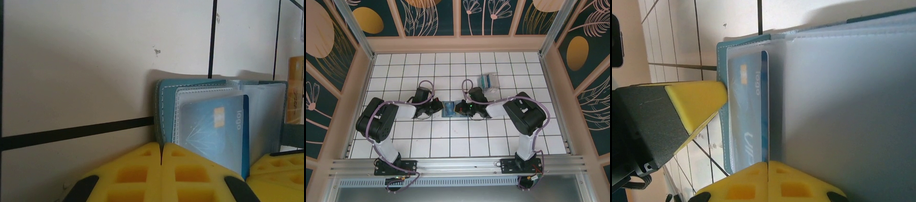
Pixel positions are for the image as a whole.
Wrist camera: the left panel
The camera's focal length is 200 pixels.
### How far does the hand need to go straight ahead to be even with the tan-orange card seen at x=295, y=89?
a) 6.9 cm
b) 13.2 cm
b

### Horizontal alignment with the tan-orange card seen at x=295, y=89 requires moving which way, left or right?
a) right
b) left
a

